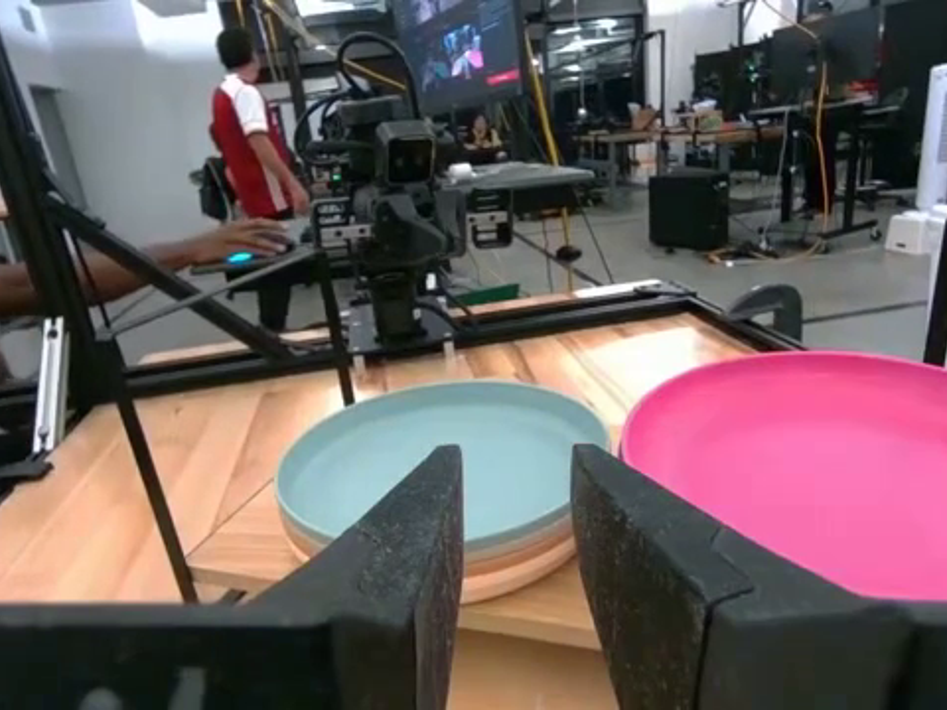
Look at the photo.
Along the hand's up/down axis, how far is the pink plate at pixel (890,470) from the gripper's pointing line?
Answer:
0.10 m down
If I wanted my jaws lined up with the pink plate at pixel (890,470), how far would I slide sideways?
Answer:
0.20 m right
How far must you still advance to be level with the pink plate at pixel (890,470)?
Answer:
0.17 m
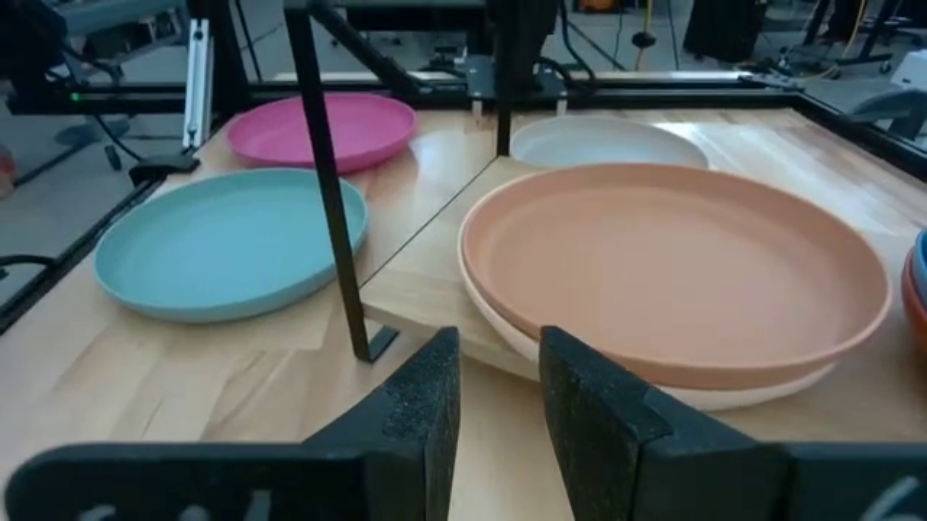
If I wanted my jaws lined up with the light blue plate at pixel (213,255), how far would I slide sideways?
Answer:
0.19 m left
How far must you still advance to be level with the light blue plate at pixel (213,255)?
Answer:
0.22 m
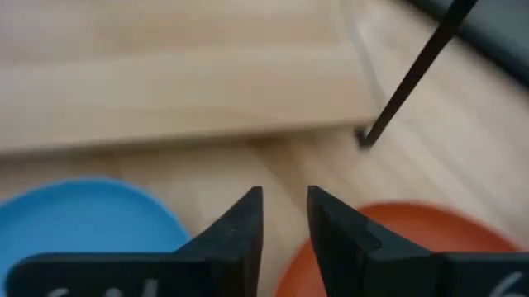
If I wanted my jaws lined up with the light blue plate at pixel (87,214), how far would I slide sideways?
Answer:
0.14 m left
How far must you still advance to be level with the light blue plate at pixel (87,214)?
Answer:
0.07 m
